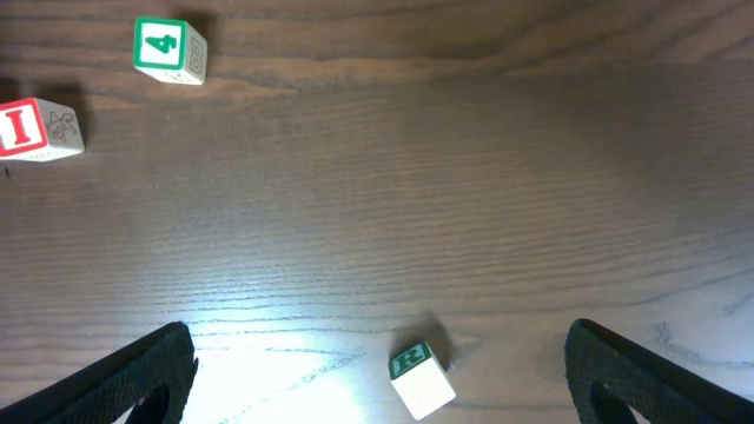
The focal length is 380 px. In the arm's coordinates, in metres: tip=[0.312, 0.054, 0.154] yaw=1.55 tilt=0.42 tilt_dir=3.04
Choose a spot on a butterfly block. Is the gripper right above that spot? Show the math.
Butterfly block: at (40, 131)
Going straight down, the gripper lands at: (365, 259)
Gap right in the image ≈ -0.190 m
Gap up in the image ≈ 0.078 m
Image right, in the arm's axes = (cos(yaw), sin(yaw)) = (cos(1.55), sin(1.55)) = (0.021, 1.000)
Image up, in the arm's axes = (-sin(yaw), cos(yaw)) = (-1.000, 0.021)
Move = gap right · image right + gap up · image up = -0.190 · (0.021, 1.000) + 0.078 · (-1.000, 0.021) = (-0.082, -0.188) m
Target = tip + move = (0.312, 0.054) + (-0.082, -0.188) = (0.230, -0.134) m
Length of the move = √((-0.082)² + (-0.188)²) = 0.205 m
Lined up (within 0.02 m)? 0.205 ≥ 0.02, so no
